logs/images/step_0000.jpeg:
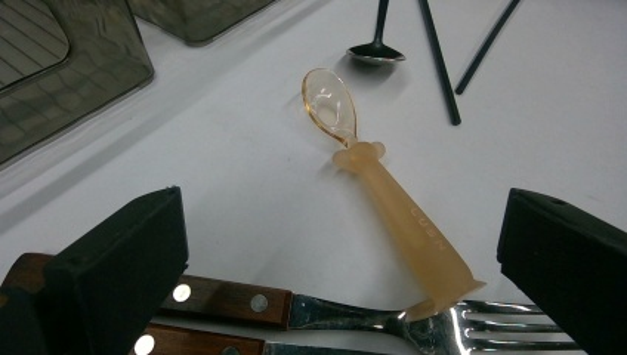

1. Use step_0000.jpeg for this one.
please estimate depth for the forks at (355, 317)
0.112 m
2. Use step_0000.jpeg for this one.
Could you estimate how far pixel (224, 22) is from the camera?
0.209 m
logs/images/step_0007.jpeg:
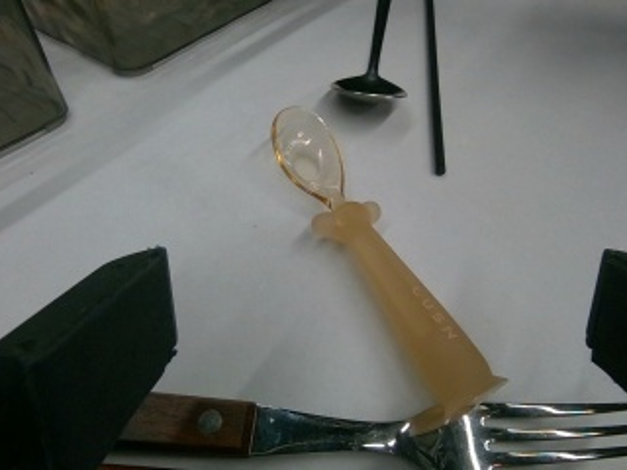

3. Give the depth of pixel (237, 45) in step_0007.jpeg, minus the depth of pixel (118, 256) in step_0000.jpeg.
0.171 m
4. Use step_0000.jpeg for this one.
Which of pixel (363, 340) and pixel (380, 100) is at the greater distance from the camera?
Pixel (380, 100)
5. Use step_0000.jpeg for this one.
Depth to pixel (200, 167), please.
0.152 m
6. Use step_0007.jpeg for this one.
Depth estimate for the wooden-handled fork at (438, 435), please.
0.113 m
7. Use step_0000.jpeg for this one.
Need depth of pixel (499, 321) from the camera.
0.117 m
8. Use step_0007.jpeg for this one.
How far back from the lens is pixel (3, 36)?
0.149 m
